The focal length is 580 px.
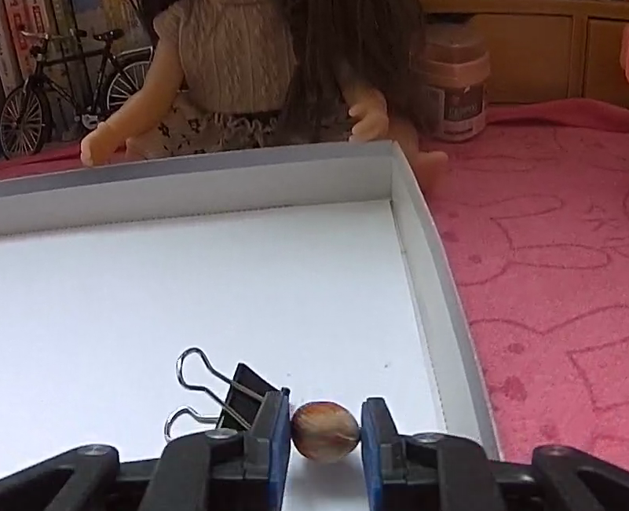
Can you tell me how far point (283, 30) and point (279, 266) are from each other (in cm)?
14.6

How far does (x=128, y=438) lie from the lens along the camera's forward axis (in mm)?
191

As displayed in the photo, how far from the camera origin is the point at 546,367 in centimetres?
20.4

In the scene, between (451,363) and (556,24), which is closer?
(451,363)

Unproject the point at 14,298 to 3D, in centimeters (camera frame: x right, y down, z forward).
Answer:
(-15.0, 2.1, 26.5)

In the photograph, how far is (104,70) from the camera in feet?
1.40

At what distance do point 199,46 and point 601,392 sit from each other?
0.29 metres

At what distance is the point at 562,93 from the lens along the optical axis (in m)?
0.41

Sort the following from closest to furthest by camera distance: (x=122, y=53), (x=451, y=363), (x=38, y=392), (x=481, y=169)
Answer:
(x=451, y=363) < (x=38, y=392) < (x=481, y=169) < (x=122, y=53)

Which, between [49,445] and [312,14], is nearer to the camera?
[49,445]

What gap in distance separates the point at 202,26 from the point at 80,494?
0.32m

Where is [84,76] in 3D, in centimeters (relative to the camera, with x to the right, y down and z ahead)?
(-18.5, -14.5, 43.2)

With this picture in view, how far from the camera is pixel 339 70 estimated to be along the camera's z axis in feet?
1.07

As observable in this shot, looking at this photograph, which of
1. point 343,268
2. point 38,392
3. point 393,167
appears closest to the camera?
point 38,392

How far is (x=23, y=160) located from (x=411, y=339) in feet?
1.17

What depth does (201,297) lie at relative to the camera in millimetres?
255

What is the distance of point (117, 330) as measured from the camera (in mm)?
240

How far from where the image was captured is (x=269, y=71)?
33.6 centimetres

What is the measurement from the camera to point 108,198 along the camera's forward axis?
1.021 feet

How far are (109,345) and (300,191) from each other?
0.430 ft

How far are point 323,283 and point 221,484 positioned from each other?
6.66 inches

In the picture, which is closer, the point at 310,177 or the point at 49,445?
the point at 49,445

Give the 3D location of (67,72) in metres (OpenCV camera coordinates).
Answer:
(-0.200, -0.149, 0.430)
